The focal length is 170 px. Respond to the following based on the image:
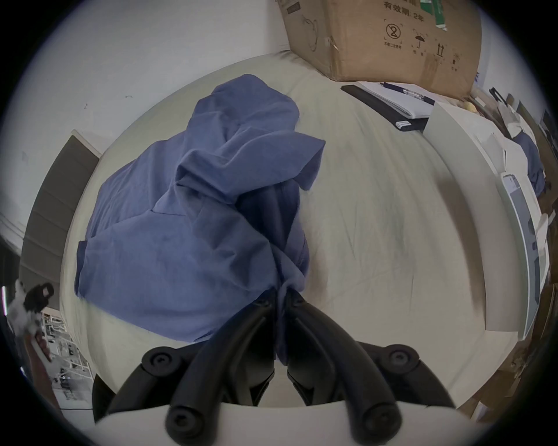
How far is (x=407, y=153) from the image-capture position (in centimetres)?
15.0

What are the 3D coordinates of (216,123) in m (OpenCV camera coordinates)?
(-0.095, -0.152, 0.211)

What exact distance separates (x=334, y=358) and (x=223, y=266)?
0.358 feet

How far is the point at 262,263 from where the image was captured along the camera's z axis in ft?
0.406

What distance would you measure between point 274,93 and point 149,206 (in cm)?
26.7

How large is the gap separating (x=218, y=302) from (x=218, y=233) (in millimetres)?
63

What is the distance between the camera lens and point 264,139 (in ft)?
0.404

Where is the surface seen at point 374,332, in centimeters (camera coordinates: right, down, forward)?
(7.5, 8.6, 9.7)

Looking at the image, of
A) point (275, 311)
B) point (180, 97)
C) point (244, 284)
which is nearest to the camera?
point (275, 311)

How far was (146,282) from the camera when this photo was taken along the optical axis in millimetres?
152

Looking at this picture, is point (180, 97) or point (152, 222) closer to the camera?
point (152, 222)

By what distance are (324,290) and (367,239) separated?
5.6 centimetres

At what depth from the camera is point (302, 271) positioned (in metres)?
0.128

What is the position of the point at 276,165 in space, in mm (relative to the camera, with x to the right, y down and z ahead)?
(-2, -46, 128)

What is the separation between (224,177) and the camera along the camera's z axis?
12.8 centimetres

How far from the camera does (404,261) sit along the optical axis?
112 millimetres

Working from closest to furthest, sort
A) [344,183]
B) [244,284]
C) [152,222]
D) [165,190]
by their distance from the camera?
[244,284] < [344,183] < [152,222] < [165,190]

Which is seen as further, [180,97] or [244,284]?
[180,97]

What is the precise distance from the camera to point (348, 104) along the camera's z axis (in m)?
0.204

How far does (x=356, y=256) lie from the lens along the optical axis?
0.124 metres

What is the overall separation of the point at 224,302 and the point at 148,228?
0.489 feet

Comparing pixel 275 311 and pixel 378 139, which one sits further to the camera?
pixel 378 139

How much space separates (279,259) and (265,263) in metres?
0.011
